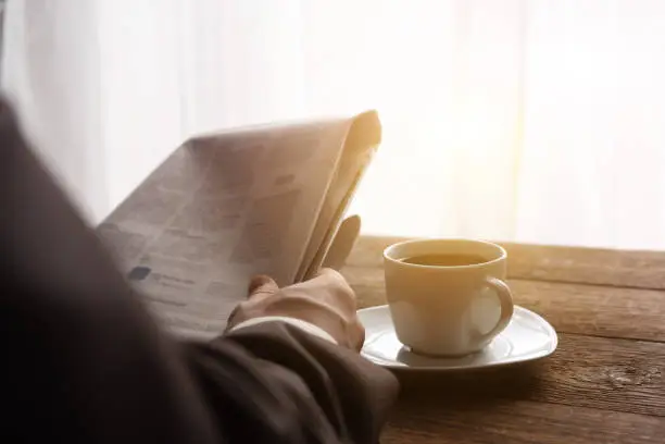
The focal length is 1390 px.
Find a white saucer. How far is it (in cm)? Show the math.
Location: (494, 354)
Endpoints: (364, 345), (557, 341)
Span in pixels = √((557 - 364)² + (345 - 341)²) = 193 px
True span ≈ 15.1 cm
Depth = focal length · true span / span in pixels = 1390 · 15.1 / 193 = 108.8 cm
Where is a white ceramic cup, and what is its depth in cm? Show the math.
Location: (448, 296)
Endpoints: (386, 285), (512, 308)
Span in pixels = √((512 - 386)² + (308 - 285)²) = 128 px
True span ≈ 9.6 cm
Depth = focal length · true span / span in pixels = 1390 · 9.6 / 128 = 104.2 cm
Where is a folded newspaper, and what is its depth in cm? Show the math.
Location: (237, 216)
Endpoints: (130, 281), (380, 128)
Span in pixels = √((380 - 130)² + (281 - 128)²) = 293 px
True span ≈ 24.1 cm
Depth = focal length · true span / span in pixels = 1390 · 24.1 / 293 = 114.3 cm
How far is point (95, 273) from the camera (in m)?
0.686
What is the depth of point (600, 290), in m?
1.219
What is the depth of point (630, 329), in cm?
111.7
